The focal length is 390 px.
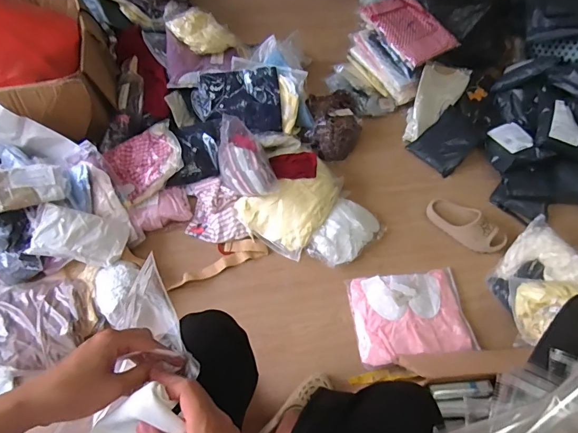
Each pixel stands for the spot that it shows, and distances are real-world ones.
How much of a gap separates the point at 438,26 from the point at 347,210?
0.750 metres

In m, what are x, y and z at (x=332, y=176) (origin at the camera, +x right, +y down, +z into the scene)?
(0.139, -0.126, 1.221)

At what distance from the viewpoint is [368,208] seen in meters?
1.241

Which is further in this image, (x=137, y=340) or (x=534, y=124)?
(x=534, y=124)

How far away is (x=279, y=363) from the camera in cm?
102.2

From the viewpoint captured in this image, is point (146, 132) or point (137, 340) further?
point (146, 132)

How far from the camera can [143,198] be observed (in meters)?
1.171

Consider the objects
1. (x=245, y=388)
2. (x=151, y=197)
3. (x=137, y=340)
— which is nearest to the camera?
(x=137, y=340)

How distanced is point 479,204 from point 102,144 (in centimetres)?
123.3

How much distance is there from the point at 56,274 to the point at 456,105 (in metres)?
1.410

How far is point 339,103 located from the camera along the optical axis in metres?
1.363

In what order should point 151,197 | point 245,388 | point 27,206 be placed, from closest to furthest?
point 245,388 < point 27,206 < point 151,197

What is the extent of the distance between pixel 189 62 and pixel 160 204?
50.4cm

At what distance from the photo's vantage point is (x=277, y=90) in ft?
4.134

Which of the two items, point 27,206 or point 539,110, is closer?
point 27,206

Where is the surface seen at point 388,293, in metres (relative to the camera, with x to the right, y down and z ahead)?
(0.279, 0.215, 1.075)

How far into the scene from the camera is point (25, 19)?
1068 millimetres

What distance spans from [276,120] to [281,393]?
2.721 feet

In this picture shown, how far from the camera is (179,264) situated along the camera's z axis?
43.67 inches

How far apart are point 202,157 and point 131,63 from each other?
412 millimetres

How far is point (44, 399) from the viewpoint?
1.118ft

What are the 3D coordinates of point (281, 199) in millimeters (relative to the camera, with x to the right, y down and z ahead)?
(-21, -50, 1139)

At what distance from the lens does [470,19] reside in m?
1.364
